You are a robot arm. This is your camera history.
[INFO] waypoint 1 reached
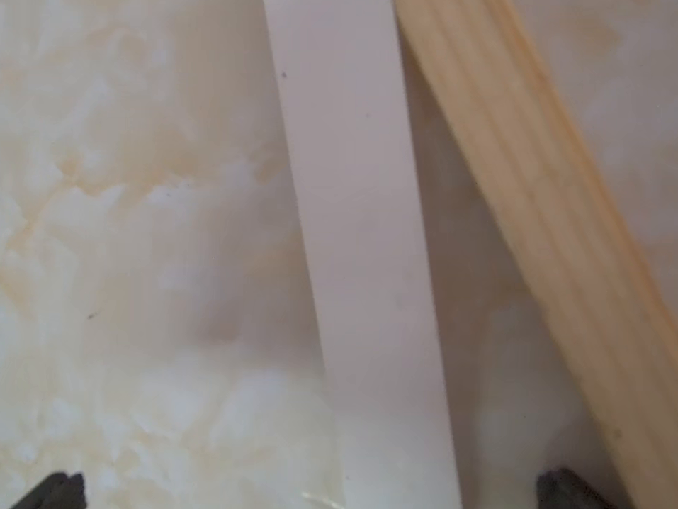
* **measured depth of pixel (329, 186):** 100 millimetres
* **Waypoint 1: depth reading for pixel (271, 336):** 119 millimetres
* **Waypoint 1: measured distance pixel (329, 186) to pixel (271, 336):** 40 millimetres
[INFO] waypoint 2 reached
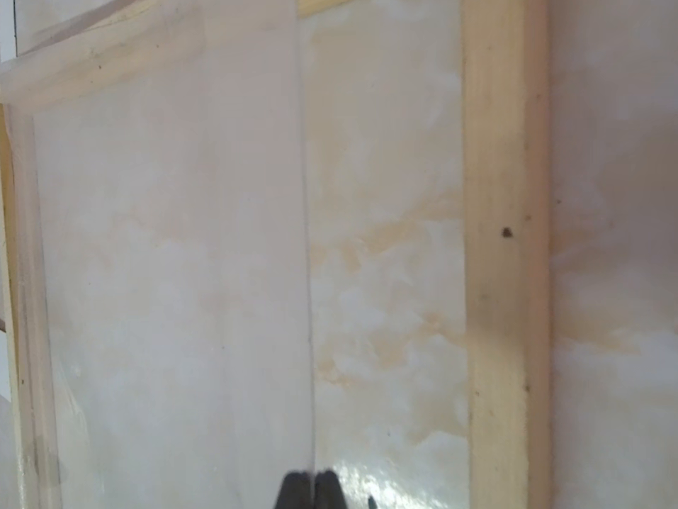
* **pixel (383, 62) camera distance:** 147 millimetres
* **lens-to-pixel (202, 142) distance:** 201 millimetres
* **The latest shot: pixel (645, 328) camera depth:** 117 millimetres
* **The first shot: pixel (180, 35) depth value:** 119 millimetres
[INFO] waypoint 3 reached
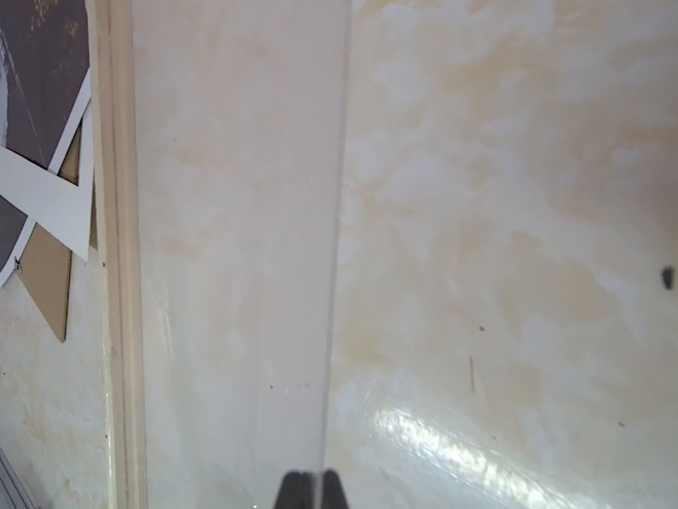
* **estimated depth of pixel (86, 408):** 406 millimetres
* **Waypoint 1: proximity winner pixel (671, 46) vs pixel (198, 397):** pixel (671, 46)
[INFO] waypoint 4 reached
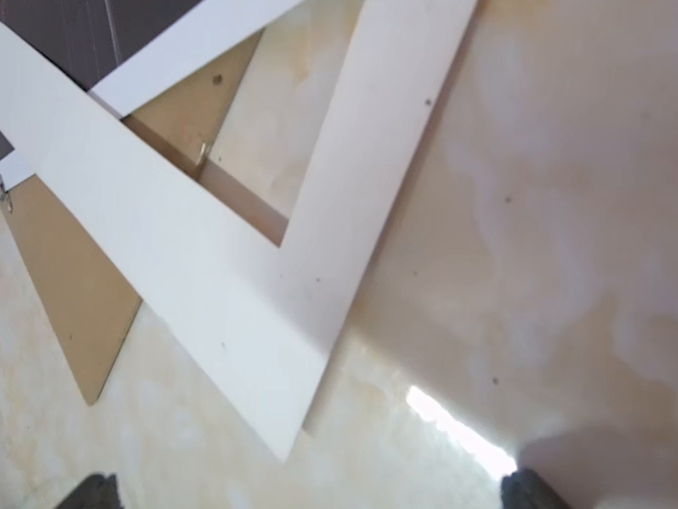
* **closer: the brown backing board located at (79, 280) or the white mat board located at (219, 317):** the white mat board
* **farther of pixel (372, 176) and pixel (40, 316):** pixel (40, 316)
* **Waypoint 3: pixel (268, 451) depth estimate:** 245 millimetres
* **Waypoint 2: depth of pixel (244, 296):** 196 millimetres
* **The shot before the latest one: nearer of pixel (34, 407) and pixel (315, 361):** pixel (315, 361)
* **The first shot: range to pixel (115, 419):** 137 millimetres
